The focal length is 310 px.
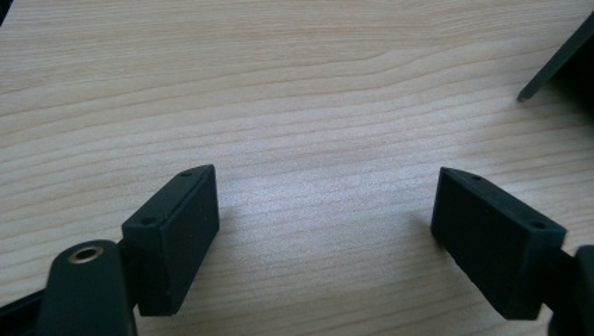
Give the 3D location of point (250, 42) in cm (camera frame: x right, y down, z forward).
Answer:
(-2.3, -6.2, 15.1)

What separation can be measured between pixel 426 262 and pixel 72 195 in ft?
0.423

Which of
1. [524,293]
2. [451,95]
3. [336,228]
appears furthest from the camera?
[451,95]

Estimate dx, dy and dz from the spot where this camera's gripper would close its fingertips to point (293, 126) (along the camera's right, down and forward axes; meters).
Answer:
(-0.011, -0.025, 0.013)

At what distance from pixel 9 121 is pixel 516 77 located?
22.5 centimetres

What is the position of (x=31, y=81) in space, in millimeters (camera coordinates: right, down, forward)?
(-121, -39, 137)

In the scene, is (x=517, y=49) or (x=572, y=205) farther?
(x=517, y=49)

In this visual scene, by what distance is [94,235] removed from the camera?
105 mm

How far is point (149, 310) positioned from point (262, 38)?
5.11 inches

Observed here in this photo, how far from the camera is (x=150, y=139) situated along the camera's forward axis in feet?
0.405

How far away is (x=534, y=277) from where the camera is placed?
0.197 feet

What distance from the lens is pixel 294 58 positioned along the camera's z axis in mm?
145

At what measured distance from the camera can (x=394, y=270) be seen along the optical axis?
10.0 cm

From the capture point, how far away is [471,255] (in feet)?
0.246

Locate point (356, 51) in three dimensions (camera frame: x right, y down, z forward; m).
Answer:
(0.029, -0.057, 0.148)

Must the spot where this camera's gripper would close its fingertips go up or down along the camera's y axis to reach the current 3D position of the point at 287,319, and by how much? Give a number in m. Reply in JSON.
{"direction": "down", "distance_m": 0.039}

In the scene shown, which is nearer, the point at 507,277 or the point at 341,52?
the point at 507,277

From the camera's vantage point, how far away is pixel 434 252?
103 mm

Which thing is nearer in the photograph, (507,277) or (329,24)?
(507,277)

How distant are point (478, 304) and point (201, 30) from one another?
16.7cm

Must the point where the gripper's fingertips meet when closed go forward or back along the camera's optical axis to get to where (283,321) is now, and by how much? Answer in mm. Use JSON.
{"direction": "back", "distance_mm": 21}

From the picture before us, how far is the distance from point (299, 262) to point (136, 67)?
11.7 cm

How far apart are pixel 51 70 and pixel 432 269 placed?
183 millimetres

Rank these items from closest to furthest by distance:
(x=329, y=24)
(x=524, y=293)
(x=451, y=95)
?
(x=524, y=293) → (x=451, y=95) → (x=329, y=24)

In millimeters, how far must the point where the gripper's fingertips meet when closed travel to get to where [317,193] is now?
3

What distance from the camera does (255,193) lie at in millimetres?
113

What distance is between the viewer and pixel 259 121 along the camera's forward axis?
0.128 metres
